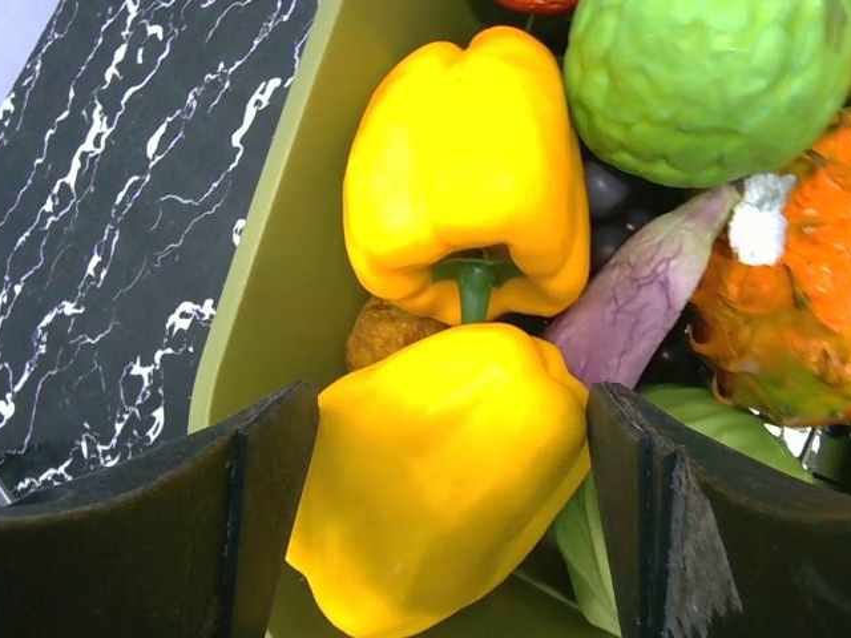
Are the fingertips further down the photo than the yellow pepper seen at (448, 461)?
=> no
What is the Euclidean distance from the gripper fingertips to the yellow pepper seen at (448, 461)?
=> 0.8 in
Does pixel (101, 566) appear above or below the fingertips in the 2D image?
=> below
